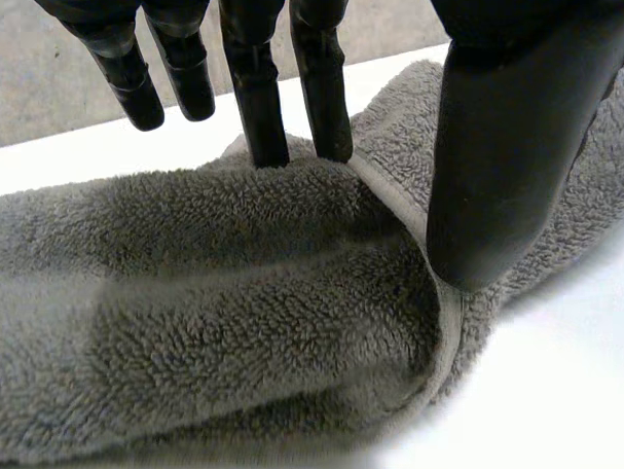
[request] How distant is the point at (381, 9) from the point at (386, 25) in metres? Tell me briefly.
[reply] Approximately 0.027 m.
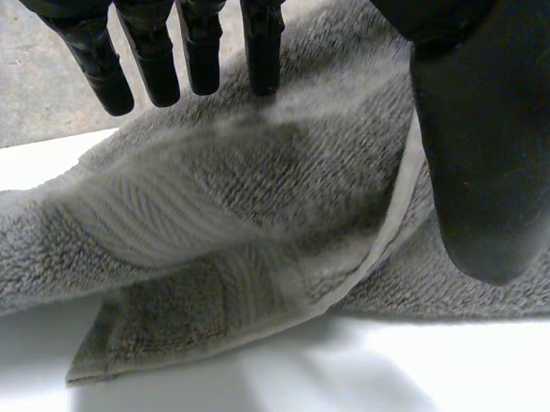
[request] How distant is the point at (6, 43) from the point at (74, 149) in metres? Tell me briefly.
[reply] Approximately 0.183 m.
